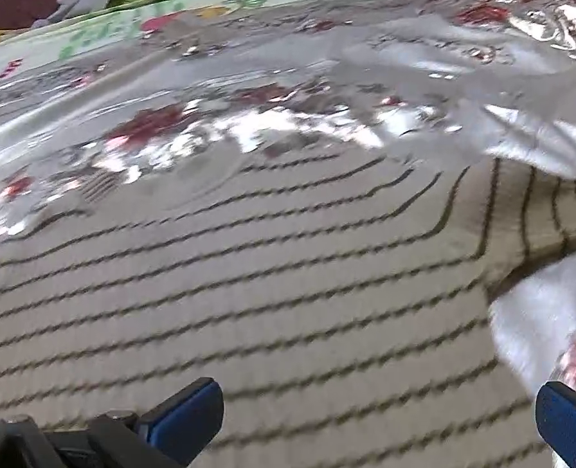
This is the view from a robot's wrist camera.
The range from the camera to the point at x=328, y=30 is 695 mm.
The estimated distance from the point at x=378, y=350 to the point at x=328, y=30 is 583 mm.
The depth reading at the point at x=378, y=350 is 253 mm.
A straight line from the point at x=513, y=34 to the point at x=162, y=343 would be 645 mm long.
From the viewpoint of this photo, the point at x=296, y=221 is 343 mm away.
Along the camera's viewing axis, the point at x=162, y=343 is 273 mm out.
